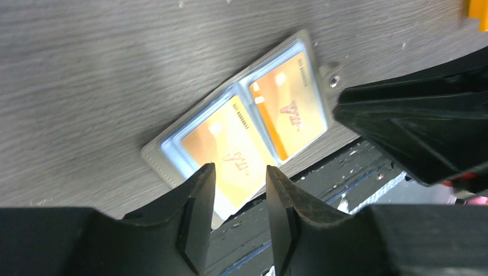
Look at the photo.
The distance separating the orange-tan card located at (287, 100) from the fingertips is 3.5 inches.
